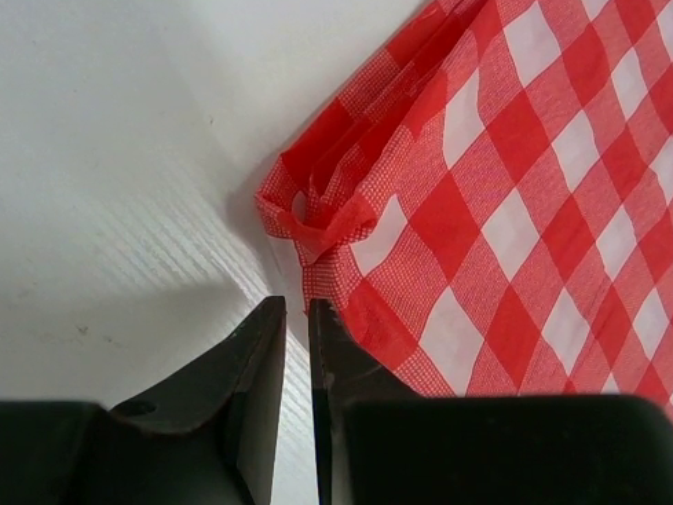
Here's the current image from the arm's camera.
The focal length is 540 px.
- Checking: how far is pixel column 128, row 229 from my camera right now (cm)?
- 14.9 centimetres
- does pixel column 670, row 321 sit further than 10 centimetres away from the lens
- Yes
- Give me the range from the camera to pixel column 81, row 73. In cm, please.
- 14.2 centimetres
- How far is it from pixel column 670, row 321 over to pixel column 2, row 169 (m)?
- 0.325 metres
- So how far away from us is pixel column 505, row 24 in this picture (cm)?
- 22.0 centimetres
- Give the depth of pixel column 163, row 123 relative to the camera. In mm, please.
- 155 millimetres
